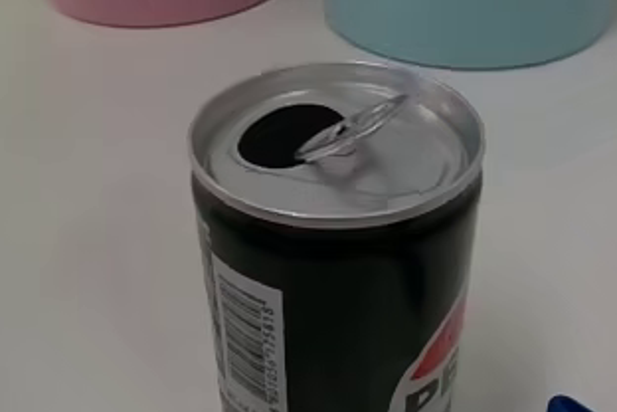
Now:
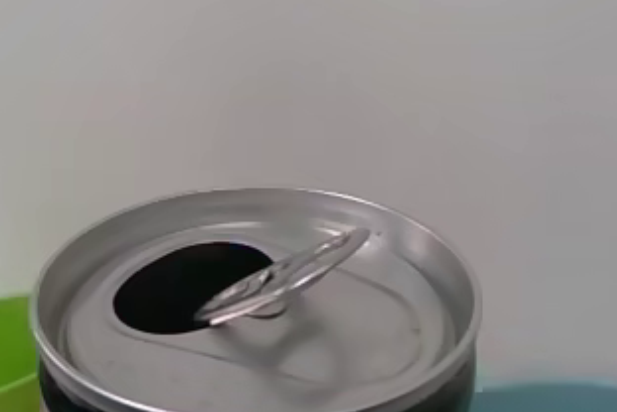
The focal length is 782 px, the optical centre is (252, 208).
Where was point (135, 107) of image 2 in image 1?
out of view
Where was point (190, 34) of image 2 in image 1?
out of view
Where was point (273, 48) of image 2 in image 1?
out of view
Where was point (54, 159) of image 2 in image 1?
out of view
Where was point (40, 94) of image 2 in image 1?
out of view
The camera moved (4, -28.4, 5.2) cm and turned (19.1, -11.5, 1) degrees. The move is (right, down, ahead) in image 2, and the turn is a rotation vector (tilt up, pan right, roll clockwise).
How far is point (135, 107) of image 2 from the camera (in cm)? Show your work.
Same point in image 1: out of view, so can't triangulate
Depth ≈ 49.9 cm
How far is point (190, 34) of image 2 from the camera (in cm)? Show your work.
Same point in image 1: out of view, so can't triangulate
Depth ≈ 46.0 cm
